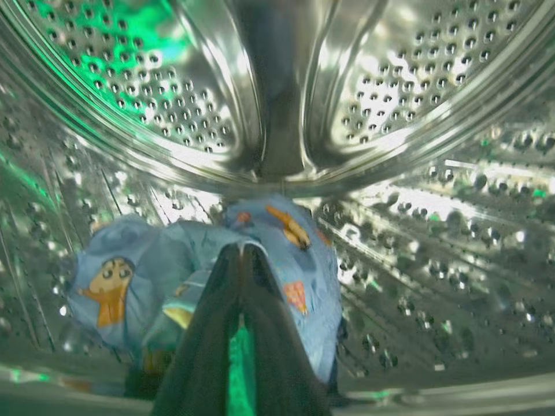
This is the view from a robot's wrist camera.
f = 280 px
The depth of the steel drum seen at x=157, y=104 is 296 mm.
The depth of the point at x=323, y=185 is 362 mm.
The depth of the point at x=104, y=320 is 204 mm.
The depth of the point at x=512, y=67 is 259 mm.
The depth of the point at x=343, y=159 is 346 mm.
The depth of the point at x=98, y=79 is 270 mm.
